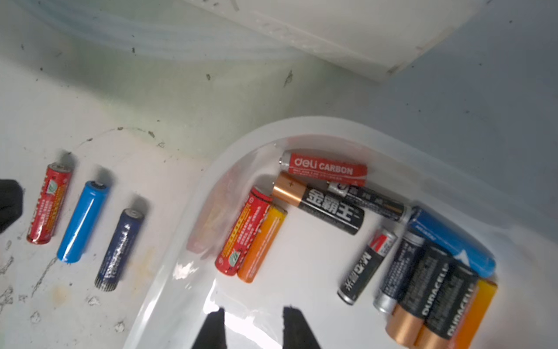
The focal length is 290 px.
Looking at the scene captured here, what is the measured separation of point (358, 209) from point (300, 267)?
46 mm

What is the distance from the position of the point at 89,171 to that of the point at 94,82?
55mm

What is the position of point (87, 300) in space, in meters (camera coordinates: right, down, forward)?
(-0.130, 0.079, 0.191)

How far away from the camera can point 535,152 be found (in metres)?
0.164

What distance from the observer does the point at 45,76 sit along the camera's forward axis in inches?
6.99

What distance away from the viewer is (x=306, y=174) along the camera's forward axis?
6.13 inches

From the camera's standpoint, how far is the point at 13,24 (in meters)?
0.175

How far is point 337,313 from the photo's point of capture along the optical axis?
0.176m

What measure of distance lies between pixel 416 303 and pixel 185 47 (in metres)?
0.181

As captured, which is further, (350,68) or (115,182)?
(115,182)

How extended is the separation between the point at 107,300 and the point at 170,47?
0.160m

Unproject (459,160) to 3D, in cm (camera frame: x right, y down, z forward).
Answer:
(9.2, -0.8, 16.5)

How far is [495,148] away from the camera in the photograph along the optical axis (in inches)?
6.46

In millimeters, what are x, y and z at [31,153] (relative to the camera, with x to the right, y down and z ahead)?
(-171, -13, 184)

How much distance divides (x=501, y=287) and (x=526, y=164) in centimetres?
6.0

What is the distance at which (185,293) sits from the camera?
185 mm

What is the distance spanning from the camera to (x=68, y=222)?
0.187 meters

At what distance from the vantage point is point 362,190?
0.160 meters

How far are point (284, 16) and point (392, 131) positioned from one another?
0.083 meters
